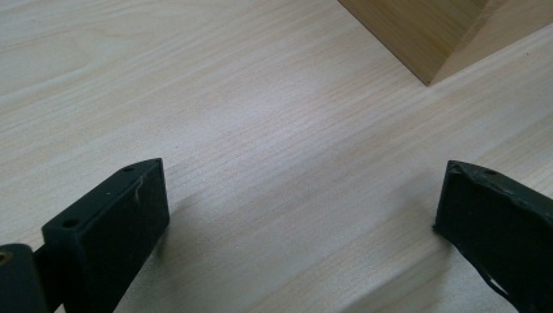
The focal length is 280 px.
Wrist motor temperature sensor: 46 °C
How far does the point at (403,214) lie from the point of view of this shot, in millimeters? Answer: 104 mm
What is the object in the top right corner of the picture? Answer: A brown wooden box or block
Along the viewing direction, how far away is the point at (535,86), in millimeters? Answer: 127 mm
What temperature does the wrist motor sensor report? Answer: 46 °C
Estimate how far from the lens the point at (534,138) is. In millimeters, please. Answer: 116 mm
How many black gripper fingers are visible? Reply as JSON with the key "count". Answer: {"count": 2}
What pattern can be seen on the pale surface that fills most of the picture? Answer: It has a light wood-grain pattern of fine streaks running diagonally.
